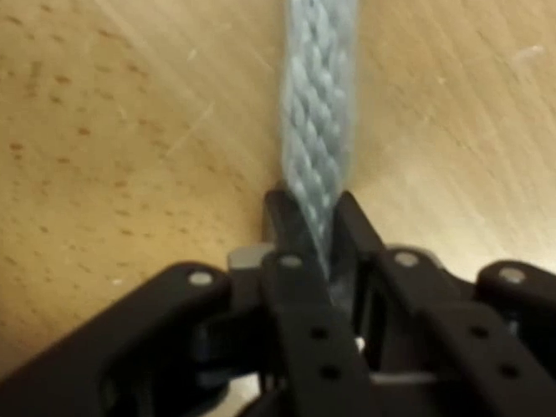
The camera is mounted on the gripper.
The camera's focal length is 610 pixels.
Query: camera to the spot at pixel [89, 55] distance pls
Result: The depth is 0.159 meters.
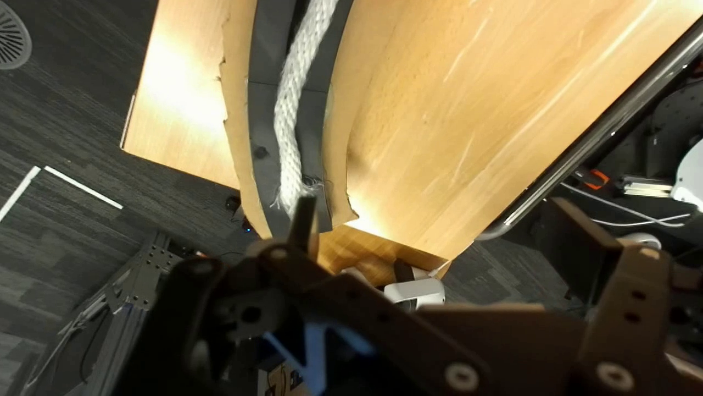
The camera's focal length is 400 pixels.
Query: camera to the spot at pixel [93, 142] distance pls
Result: The depth is 1.429 meters.
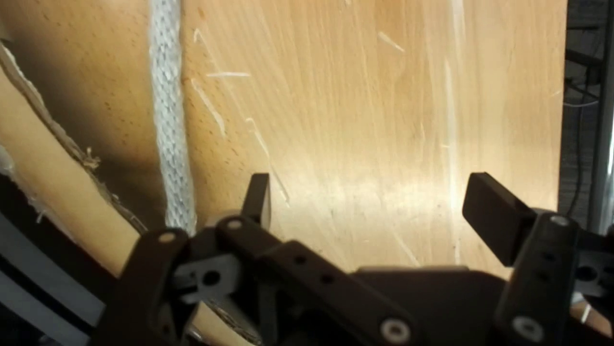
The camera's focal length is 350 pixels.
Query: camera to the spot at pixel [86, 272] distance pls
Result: The depth is 0.248 meters.
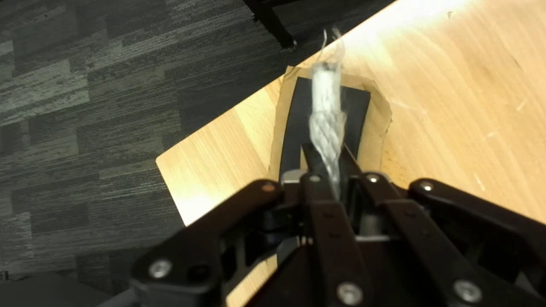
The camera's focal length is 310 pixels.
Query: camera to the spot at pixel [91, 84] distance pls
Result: The depth is 1.462 meters.
